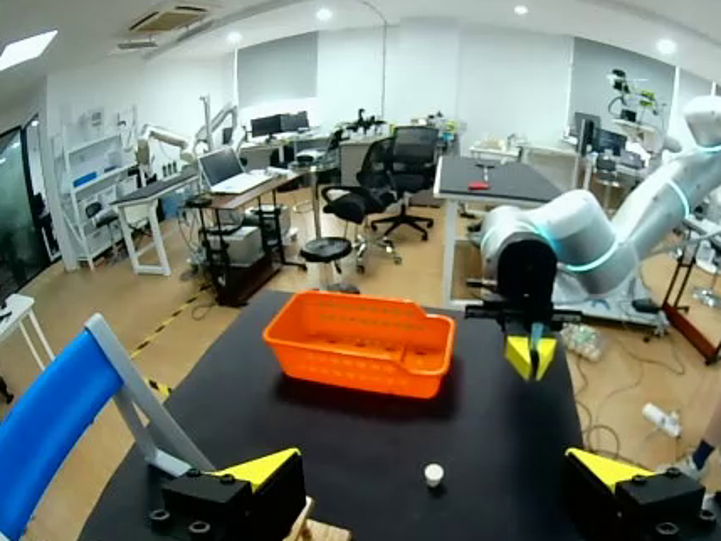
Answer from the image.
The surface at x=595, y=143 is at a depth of 3874 mm.
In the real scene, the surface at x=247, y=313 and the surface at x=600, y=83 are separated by 5339 mm, point to point.
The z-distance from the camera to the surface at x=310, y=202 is 4241 mm.
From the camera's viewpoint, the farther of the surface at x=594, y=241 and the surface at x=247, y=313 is the surface at x=247, y=313.
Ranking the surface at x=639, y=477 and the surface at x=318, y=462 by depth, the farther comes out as the surface at x=318, y=462.
